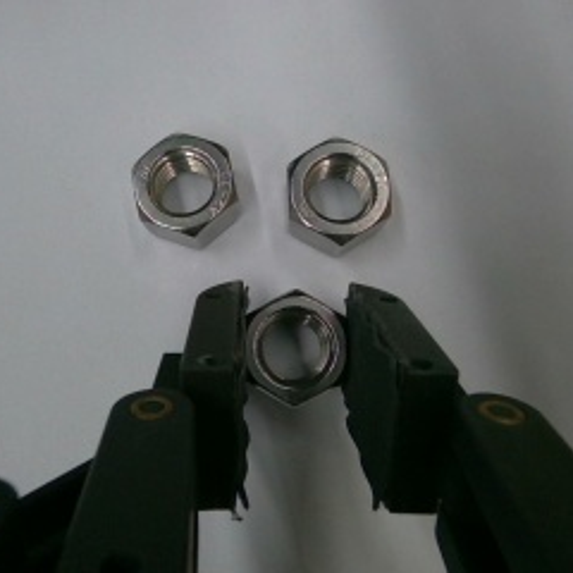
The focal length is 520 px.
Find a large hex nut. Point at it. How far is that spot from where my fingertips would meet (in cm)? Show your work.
Where the fingertips would meet: pixel (283, 326), depth ≈ 11.2 cm
Large hex nut: pixel (185, 153), depth ≈ 11.3 cm
Forward = object depth − fingertip depth = 11.3 − 11.2 = 0.1 cm
Right of the fingertips ≈ -2.1 cm
Down from the fingertips ≈ -3.7 cm
Distance = √(forward² + right² + down²) = √(0.1² + (-2.1)² + (-3.7)²) = 4.3 cm
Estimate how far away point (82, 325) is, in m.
0.115
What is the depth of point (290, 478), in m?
0.108
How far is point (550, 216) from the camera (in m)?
0.116
